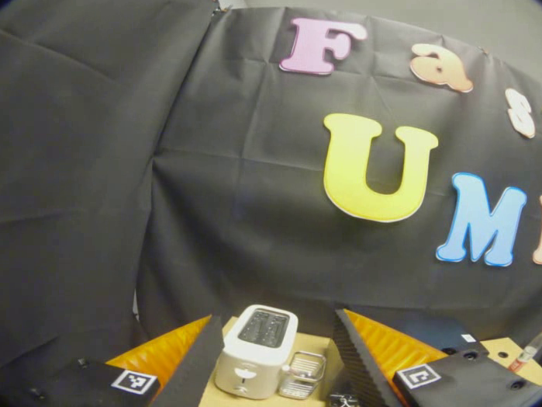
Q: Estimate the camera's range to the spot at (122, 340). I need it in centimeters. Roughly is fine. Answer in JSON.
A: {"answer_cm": 55}
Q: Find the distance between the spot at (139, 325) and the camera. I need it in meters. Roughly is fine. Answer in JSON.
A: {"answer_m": 0.68}
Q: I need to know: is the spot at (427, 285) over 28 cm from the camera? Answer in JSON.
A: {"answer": true}
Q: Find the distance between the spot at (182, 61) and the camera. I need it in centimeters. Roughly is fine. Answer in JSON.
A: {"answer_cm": 68}
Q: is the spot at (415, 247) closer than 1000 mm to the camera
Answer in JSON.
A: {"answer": true}
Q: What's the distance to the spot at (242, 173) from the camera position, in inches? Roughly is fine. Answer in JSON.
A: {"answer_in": 27}
